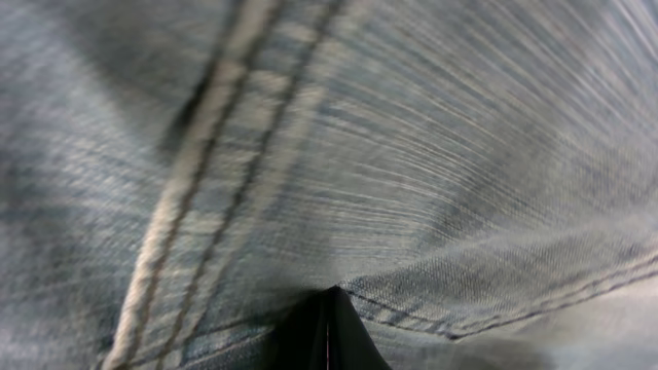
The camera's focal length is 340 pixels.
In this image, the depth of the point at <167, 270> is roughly 8 cm.
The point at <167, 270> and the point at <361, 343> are 5 cm apart.
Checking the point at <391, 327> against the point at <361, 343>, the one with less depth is the point at <361, 343>.
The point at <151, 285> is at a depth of 8 cm.
